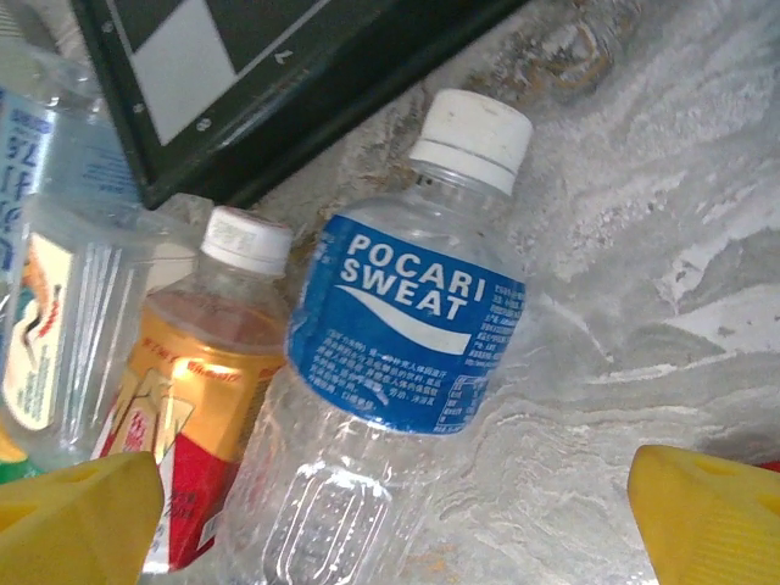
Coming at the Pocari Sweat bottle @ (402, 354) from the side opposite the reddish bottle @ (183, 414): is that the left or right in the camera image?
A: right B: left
A
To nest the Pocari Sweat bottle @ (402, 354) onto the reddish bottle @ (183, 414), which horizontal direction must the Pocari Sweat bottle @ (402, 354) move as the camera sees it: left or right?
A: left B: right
A
